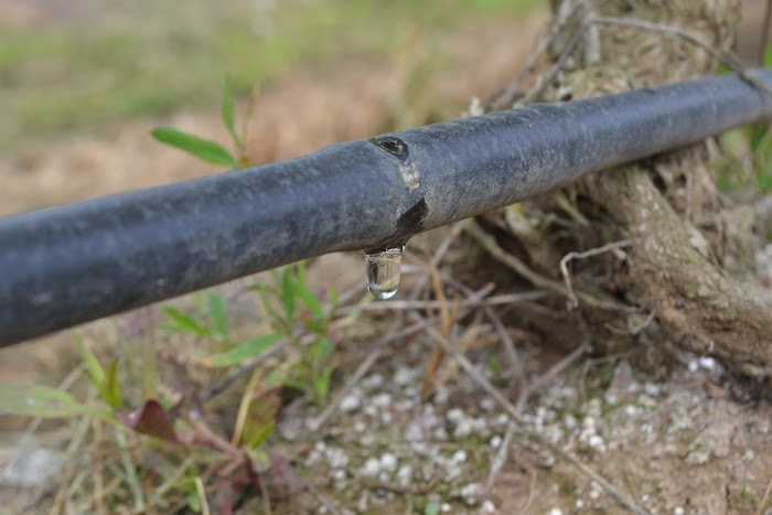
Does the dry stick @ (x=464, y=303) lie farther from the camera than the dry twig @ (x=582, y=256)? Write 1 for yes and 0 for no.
1

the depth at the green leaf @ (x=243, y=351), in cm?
Estimated at 41.2 cm.

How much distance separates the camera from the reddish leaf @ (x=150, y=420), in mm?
390 mm.

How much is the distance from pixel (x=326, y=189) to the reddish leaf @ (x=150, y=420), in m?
Roughly 0.136 m in a straight line.

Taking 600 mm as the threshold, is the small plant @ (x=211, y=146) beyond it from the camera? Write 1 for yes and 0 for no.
0

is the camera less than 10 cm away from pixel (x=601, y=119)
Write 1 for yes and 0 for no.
0

